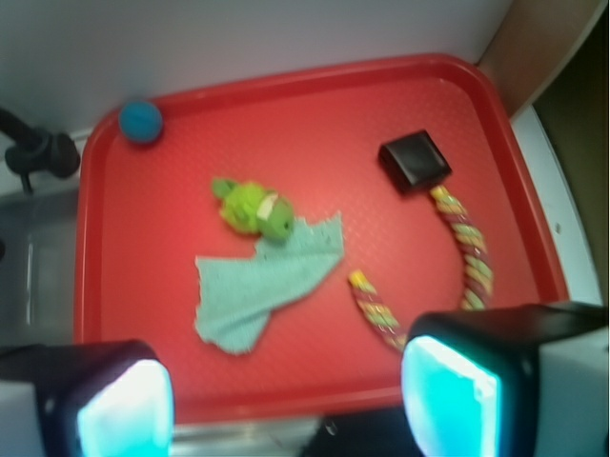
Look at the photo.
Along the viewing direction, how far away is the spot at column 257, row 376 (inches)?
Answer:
Its depth is about 9.9 inches.
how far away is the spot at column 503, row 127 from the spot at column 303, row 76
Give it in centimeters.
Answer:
approx 19.7 centimeters
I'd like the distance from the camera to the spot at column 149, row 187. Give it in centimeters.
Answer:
The camera is 30.5 centimeters from the spot at column 149, row 187.
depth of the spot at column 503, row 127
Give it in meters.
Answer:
0.280 meters or so.
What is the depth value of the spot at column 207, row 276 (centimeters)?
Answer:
Its depth is about 26.9 centimeters.
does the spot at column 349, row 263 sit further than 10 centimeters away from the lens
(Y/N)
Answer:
Y
